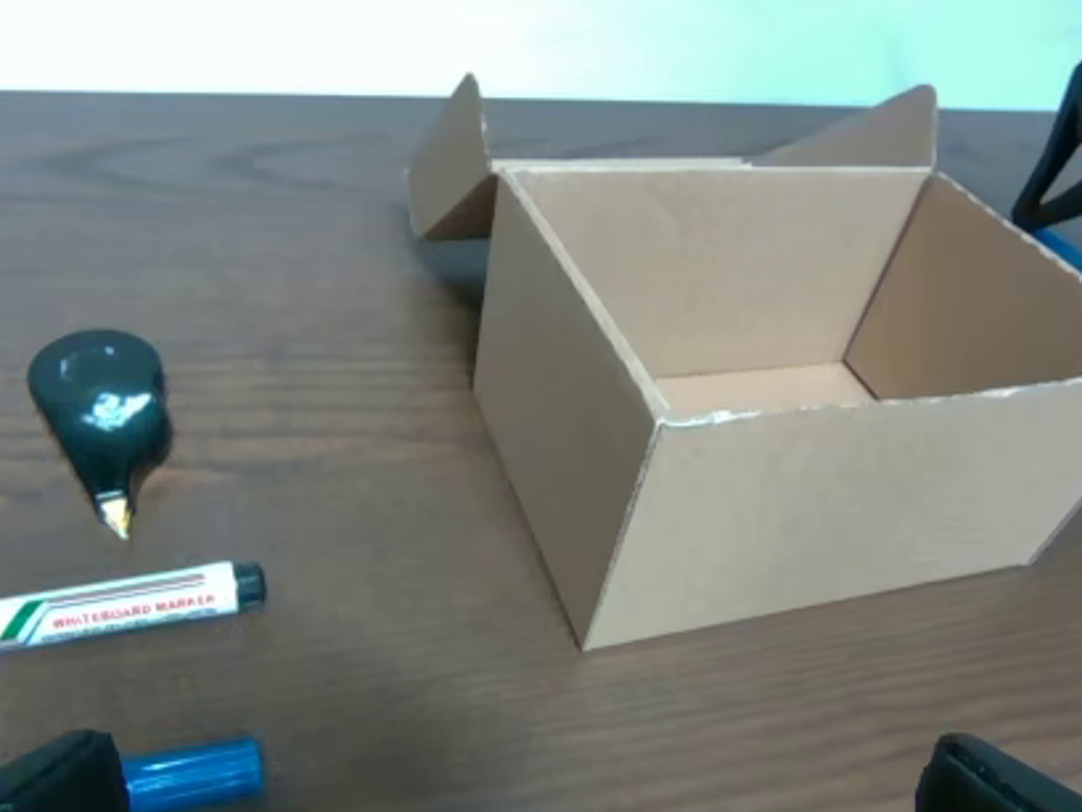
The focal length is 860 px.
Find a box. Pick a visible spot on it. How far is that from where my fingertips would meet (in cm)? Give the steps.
Where the fingertips would meet: at (505, 781), depth ≈ 9.5 cm
Box: at (805, 474), depth ≈ 24.3 cm
Forward = object depth − fingertip depth = 24.3 − 9.5 = 14.8 cm
Right of the fingertips ≈ 8.3 cm
Down from the fingertips ≈ -3.5 cm
Total distance = √(forward² + right² + down²) = √(14.8² + 8.3² + (-3.5)²) = 17.3 cm
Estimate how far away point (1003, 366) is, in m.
0.329
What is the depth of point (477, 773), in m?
0.242
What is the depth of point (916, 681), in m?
0.287
